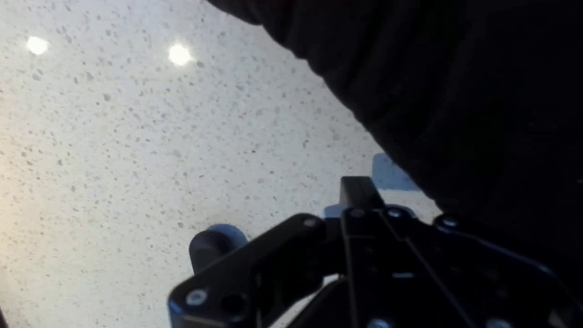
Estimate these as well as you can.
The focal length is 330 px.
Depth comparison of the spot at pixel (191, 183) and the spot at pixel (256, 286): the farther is the spot at pixel (191, 183).
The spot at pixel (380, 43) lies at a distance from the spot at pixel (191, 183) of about 0.144 m.
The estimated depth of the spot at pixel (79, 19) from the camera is 0.178 m.
